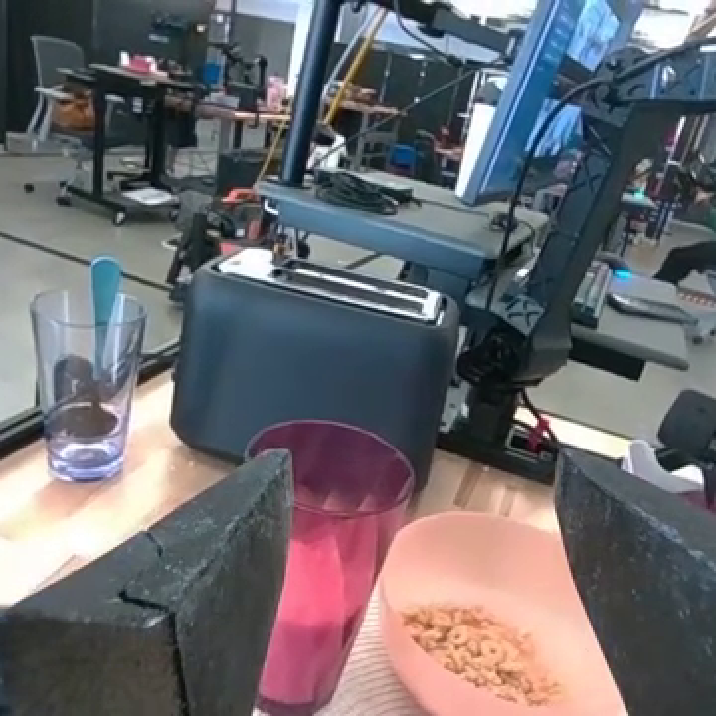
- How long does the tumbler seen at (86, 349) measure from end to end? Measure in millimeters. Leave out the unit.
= 158
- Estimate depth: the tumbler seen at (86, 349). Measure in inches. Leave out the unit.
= 19
